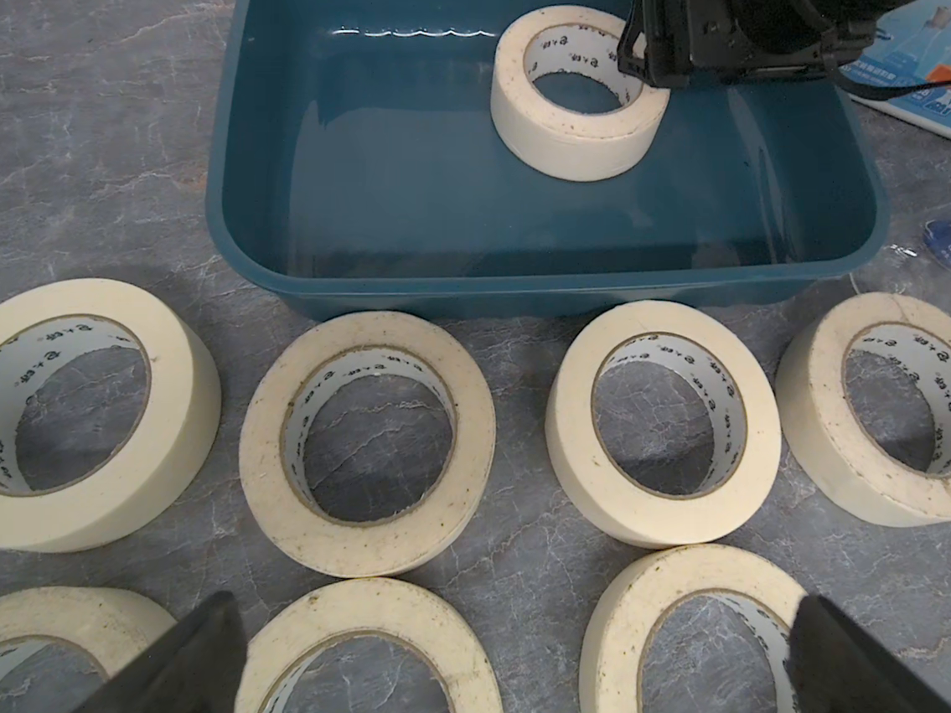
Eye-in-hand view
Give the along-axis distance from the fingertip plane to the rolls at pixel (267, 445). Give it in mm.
137 mm

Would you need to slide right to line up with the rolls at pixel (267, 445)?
no

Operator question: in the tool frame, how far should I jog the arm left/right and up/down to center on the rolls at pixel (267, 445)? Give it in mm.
109 mm left and 78 mm down

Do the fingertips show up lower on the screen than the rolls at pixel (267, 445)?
yes

